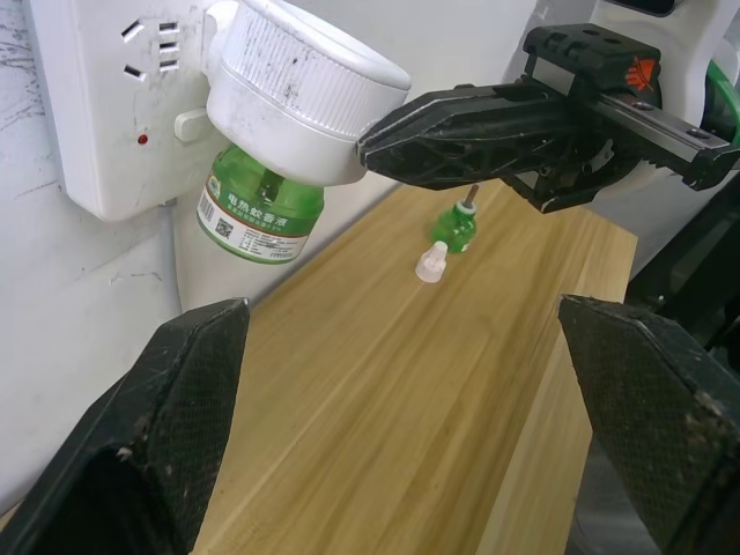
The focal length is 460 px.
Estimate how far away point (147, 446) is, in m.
0.059
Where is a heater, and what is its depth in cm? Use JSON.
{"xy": [304, 98], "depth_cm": 13.0}
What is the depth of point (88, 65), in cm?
14.4
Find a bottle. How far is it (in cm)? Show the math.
Position in the image: (258, 211)
Opposite edges: (205, 185), (307, 236)
Size in pixels = √((307 − 205)² + (236 − 185)²) = 114 px
Actual size ≈ 4.1 cm
Depth = focal length × actual size / size in pixels = 460 × 4.1 / 114 = 16.5 cm
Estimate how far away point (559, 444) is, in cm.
35.4
